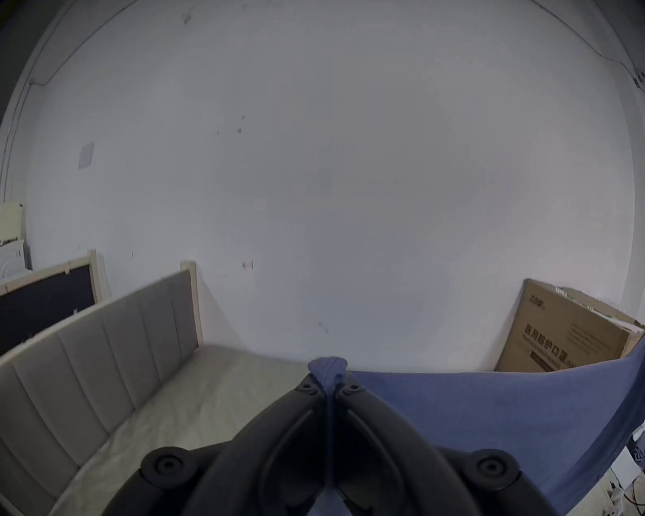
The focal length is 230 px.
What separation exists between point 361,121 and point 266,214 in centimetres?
51.5

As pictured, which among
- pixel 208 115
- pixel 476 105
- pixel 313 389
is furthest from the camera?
pixel 208 115

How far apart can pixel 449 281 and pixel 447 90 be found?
32.08 inches

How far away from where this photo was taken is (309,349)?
96.3cm

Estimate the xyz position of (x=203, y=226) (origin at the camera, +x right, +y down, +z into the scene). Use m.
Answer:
(-0.519, -0.146, 0.919)

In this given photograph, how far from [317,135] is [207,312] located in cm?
91.4

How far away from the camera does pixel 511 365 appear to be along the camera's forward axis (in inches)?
29.87

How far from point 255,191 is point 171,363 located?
77.5 cm

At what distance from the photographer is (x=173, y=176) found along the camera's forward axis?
35.13 inches

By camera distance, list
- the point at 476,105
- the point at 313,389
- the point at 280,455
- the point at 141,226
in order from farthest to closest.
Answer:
the point at 141,226
the point at 476,105
the point at 313,389
the point at 280,455

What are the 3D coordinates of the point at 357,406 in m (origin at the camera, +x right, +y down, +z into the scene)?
(0.013, 0.055, 0.073)

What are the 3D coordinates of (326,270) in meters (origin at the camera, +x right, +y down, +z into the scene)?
(0.017, 0.047, 0.894)

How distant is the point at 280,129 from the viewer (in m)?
0.81

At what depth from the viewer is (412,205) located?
0.81 meters

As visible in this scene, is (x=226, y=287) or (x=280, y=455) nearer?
(x=280, y=455)

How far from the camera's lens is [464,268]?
0.83 m

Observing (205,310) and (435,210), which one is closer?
(435,210)

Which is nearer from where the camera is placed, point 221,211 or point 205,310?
point 221,211

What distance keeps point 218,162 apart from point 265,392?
931 millimetres

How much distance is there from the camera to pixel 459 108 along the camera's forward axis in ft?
2.31

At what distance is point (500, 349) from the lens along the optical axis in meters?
0.87

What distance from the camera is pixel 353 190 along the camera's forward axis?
82.8 centimetres

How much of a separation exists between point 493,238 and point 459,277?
0.23 metres
